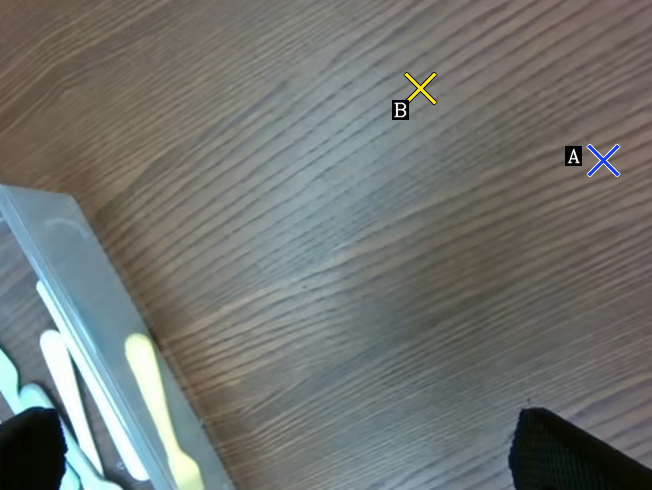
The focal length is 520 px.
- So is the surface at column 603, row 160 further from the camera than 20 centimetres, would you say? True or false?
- True
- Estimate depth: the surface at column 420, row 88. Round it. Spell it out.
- Thirty-five centimetres
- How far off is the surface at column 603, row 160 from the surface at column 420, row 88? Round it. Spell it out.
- Twelve centimetres
